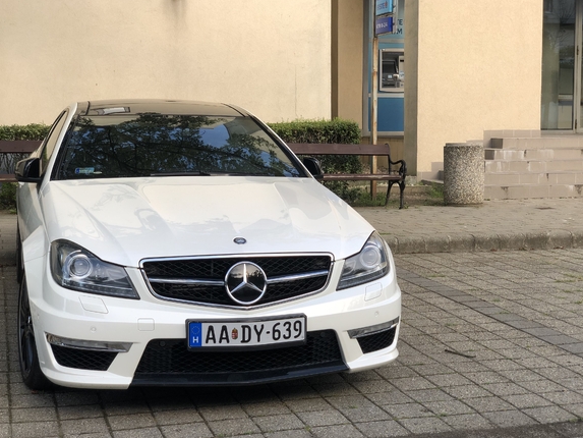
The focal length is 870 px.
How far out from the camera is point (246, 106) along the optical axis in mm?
13217

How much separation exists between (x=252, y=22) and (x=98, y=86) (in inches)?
98.6

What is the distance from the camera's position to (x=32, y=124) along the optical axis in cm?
1172

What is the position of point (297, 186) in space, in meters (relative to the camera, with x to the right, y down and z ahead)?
(0.04, -0.20, 5.38)

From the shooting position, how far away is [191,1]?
13019 mm

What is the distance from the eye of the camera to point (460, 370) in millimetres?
4983

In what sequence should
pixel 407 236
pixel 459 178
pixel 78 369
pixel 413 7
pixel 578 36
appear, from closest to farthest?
pixel 78 369, pixel 407 236, pixel 459 178, pixel 413 7, pixel 578 36

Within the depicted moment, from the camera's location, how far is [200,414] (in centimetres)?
422

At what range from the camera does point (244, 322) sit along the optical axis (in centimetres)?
409

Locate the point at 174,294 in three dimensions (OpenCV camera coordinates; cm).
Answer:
(-55, 36, 410)

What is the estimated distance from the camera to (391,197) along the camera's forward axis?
43.6ft

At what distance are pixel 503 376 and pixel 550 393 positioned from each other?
350 mm

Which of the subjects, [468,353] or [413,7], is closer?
[468,353]

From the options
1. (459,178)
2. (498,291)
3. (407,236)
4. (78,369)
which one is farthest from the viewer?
(459,178)

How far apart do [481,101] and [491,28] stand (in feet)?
4.10

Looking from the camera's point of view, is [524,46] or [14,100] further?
[524,46]

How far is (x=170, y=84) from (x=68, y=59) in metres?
1.49

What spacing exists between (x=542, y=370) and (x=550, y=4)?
593 inches

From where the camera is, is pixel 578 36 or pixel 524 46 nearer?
pixel 524 46

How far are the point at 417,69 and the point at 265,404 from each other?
11.0 metres

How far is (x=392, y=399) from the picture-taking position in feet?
14.6

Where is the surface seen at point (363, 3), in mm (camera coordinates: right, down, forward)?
(1527, -4550, 18458)

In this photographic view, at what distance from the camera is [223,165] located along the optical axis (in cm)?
563
